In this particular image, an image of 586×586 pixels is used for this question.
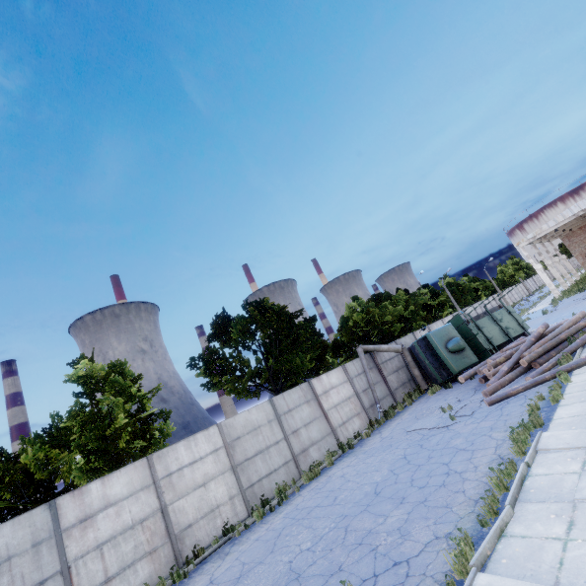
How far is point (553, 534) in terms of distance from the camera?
16.8 ft

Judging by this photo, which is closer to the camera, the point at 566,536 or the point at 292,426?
the point at 566,536

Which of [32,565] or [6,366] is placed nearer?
[32,565]

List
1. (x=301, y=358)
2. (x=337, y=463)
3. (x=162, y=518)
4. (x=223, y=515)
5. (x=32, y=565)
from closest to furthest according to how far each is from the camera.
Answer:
(x=32, y=565) → (x=162, y=518) → (x=223, y=515) → (x=337, y=463) → (x=301, y=358)

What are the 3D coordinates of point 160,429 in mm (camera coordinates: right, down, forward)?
(-6246, 6450, 14682)

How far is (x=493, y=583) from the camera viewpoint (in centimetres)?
464

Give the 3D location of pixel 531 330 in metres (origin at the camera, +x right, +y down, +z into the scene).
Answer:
(18.99, 3.11, 25.61)

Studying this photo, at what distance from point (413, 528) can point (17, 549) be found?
423 inches

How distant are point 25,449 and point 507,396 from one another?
21.3 m

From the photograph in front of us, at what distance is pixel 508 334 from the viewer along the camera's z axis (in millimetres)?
21963

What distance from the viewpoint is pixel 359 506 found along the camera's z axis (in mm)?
9097

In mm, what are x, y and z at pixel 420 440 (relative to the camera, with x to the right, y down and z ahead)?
(4879, 5692, 12213)

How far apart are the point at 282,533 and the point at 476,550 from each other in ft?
20.2

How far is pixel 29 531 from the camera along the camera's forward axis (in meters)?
9.00

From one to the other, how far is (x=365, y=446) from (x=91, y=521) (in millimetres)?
10947

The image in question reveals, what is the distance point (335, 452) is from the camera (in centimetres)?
1544

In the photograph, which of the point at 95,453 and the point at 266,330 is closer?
the point at 95,453

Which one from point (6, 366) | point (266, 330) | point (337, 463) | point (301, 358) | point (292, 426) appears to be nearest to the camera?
point (337, 463)

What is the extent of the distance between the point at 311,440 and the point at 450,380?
425 inches

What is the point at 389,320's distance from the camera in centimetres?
2664

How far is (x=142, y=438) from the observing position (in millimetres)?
12676

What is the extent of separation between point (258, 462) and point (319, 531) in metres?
5.47

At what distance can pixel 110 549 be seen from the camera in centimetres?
979
